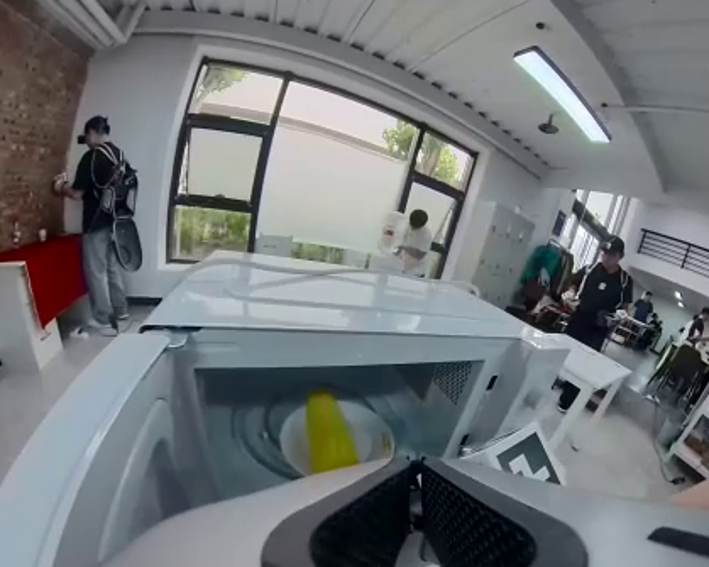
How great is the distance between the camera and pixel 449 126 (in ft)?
9.738

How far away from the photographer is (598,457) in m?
1.123

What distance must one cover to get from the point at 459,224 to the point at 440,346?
3.781 metres

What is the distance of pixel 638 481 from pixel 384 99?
457.6cm

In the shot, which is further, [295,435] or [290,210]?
[290,210]

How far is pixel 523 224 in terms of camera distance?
123.70 inches

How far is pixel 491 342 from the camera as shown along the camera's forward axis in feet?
0.823

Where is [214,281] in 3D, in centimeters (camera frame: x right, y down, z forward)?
(-13.1, -0.5, 23.9)

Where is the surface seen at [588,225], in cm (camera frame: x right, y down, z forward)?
(480.1, -150.3, 409.6)

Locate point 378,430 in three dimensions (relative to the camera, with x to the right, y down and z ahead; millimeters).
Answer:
(29, 225, 352)

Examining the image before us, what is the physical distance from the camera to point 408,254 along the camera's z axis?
9.590 feet

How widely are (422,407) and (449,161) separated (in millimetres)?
3801

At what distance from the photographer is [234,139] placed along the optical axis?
2.715 metres

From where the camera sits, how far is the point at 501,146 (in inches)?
121.44

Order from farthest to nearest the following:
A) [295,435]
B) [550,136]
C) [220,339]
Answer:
[550,136], [295,435], [220,339]

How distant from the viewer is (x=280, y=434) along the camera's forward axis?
1.056 ft

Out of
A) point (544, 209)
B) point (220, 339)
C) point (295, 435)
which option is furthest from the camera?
point (544, 209)

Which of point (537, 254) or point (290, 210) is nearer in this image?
point (290, 210)

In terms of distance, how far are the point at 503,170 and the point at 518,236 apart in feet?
3.334

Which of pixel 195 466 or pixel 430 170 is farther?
pixel 430 170

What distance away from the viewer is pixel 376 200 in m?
3.335

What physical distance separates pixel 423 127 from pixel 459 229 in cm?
148.2

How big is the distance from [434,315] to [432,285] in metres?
0.176
